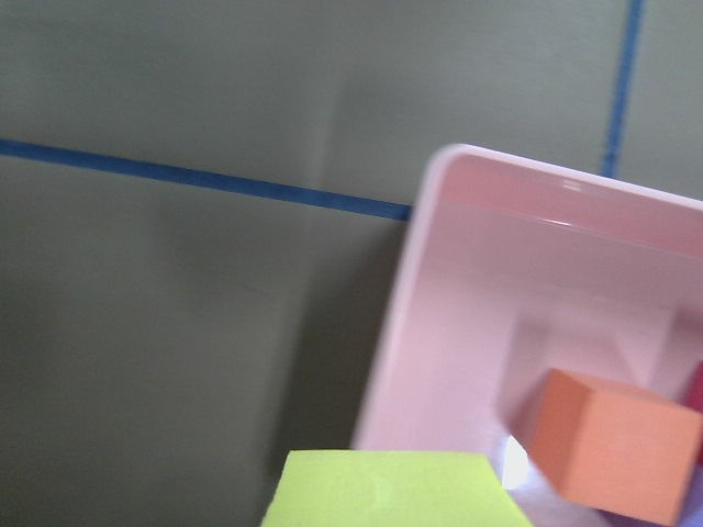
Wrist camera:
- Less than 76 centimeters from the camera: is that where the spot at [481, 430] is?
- Yes
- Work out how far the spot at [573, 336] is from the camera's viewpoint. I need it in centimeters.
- The spot at [573, 336] sits about 33 centimeters away.
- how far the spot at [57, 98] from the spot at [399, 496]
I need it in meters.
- Around 0.32 meters.
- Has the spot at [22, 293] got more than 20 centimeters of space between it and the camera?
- Yes
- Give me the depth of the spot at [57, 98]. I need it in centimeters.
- That's 32 centimeters.
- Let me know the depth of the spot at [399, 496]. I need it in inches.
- I'd estimate 5 inches.
